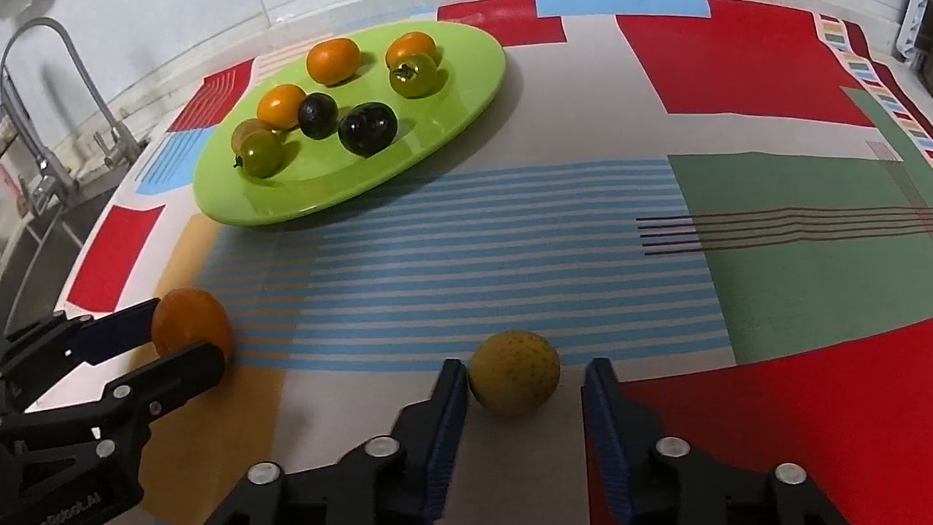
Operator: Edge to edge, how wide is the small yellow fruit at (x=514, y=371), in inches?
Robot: That'd be about 1.0 inches.
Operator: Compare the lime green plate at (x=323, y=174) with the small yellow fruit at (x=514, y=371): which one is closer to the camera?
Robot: The nearer one is the small yellow fruit.
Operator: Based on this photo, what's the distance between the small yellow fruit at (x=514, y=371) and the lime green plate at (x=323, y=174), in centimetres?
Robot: It's about 15.7 centimetres.
